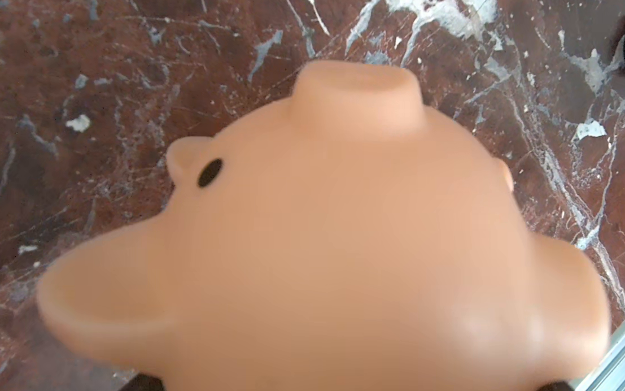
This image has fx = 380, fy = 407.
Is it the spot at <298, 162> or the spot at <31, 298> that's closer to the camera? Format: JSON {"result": "spot at <298, 162>"}
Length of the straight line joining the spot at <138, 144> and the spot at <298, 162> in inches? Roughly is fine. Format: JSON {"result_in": 3}
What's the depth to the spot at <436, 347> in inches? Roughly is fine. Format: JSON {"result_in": 3}
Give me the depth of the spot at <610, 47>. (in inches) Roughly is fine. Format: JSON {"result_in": 8}
